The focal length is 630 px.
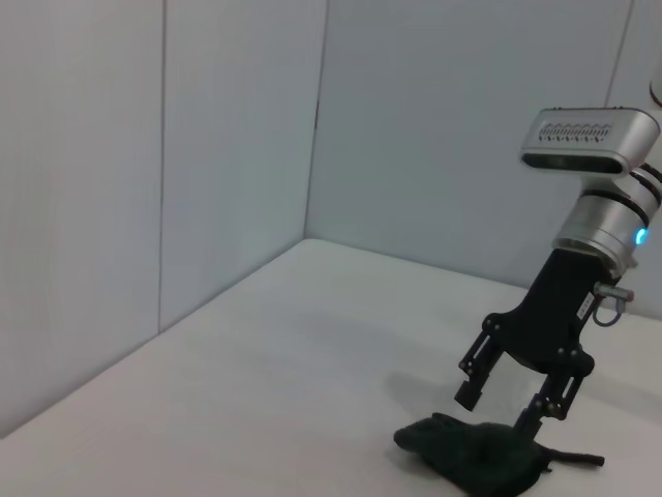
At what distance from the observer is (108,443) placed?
0.530 m

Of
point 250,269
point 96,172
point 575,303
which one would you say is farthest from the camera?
point 250,269

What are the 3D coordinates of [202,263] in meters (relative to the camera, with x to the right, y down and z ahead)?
(-0.148, 0.015, 0.762)

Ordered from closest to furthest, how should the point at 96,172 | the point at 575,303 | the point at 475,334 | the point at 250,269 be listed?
1. the point at 575,303
2. the point at 96,172
3. the point at 475,334
4. the point at 250,269

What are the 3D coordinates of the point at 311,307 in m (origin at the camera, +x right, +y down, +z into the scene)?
(-0.016, 0.072, 0.817)

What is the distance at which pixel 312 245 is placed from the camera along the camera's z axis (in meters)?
1.029

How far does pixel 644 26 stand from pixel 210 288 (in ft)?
2.077

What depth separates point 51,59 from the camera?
0.479 metres

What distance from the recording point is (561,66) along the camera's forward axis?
0.841 metres

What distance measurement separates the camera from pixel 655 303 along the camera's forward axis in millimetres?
899

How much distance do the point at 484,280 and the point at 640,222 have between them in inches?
18.04

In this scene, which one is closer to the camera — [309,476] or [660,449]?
[309,476]

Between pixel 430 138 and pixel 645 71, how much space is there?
287mm

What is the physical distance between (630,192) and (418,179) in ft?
1.521

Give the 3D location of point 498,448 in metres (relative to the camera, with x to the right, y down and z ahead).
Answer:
(0.145, 0.165, 0.531)

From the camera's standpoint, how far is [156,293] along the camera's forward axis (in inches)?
27.02

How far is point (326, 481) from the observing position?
0.517 metres

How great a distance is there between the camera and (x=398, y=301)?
861 mm

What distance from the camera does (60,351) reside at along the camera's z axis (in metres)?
0.568

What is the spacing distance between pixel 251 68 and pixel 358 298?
12.94 inches

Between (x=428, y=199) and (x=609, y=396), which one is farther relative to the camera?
(x=428, y=199)

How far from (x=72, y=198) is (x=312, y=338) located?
1.053 ft
